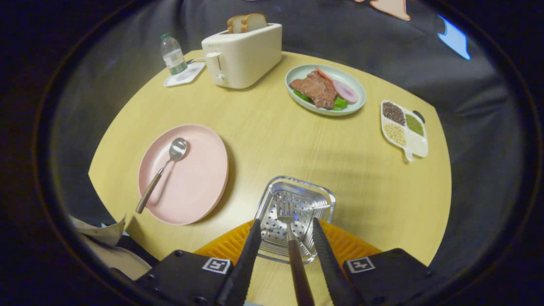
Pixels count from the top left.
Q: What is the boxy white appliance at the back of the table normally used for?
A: Toasting
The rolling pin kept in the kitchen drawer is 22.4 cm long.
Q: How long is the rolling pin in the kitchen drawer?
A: The rolling pin is 22.4 cm long.
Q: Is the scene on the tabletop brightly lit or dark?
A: Bright
Q: Where along the depth axis is the cream toaster near (x=241, y=56), counting from the camera?
A: Around 0.272 meters.
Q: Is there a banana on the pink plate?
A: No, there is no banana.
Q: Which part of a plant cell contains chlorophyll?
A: Chlorophyll is found in the chloroplasts.
